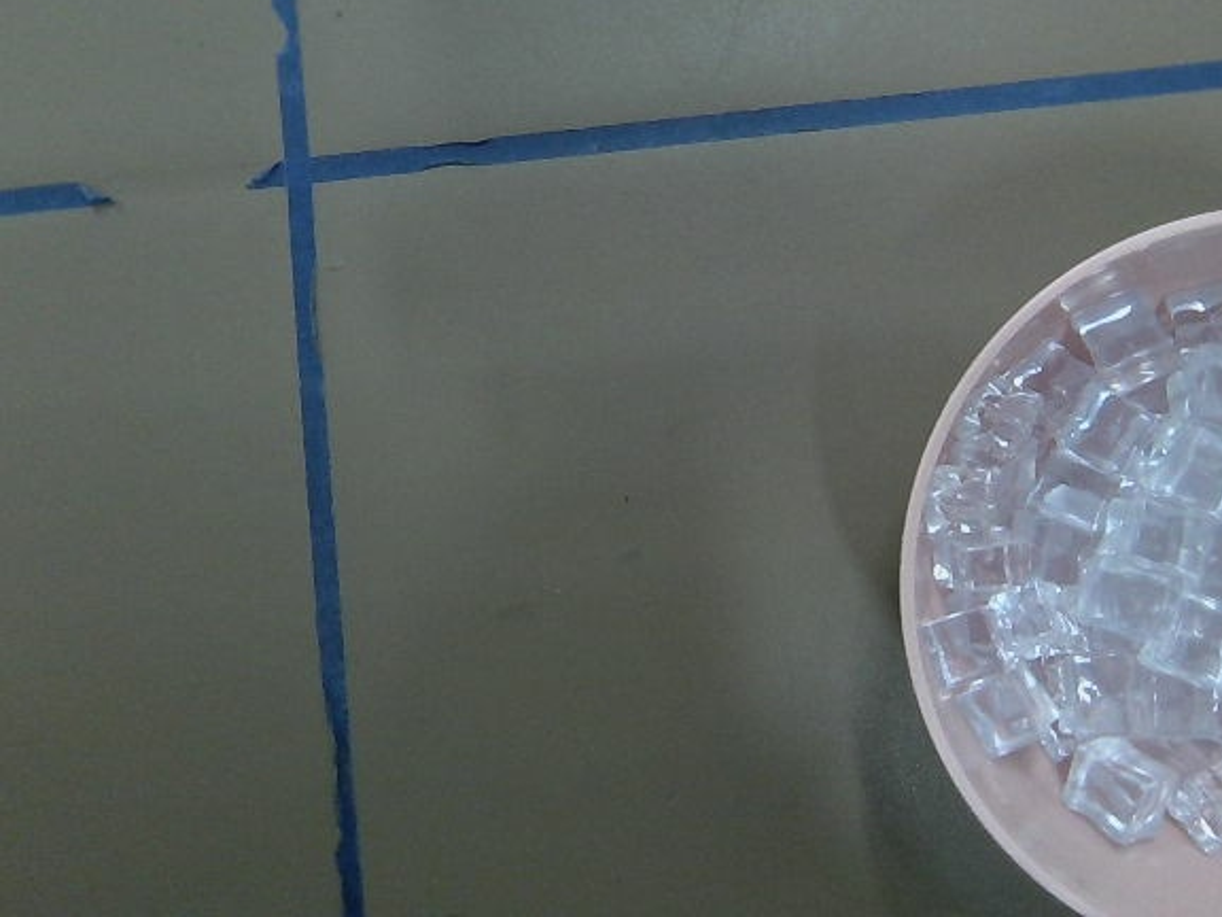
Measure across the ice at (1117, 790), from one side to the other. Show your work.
Physical size ≈ 2.6 cm
Edge pixels: (1096, 824), (1141, 752)
Size in the image = √((1141 − 1096)² + (824 − 752)²) = 85 px
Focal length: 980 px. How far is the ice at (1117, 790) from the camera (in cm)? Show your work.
Distance = focal length × physical size / size in the image = 980 × 2.6 / 85 = 30.0 cm
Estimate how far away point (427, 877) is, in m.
0.37
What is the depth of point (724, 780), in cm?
36.0
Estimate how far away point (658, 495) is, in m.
0.36
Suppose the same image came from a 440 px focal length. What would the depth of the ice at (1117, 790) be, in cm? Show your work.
Distance = focal length × physical size / size in the image = 440 × 2.6 / 85 = 13.5 cm
